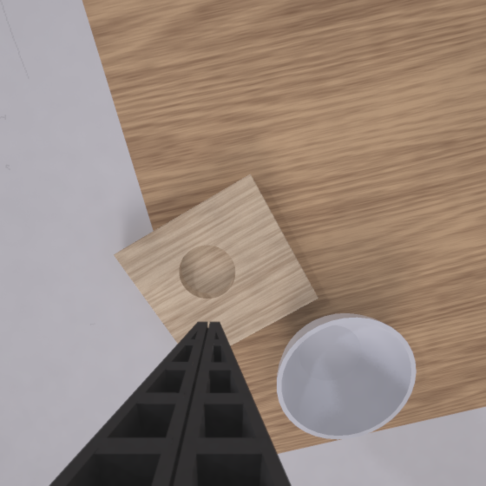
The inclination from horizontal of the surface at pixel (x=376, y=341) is 49°.
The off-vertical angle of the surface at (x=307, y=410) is 24°.
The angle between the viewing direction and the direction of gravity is 13°.
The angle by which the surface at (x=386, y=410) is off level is 77°.
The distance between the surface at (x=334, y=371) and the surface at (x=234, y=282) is 11 centimeters.
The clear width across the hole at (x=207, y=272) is 4 centimeters.
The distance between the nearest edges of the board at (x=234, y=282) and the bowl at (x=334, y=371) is 1 centimeter.
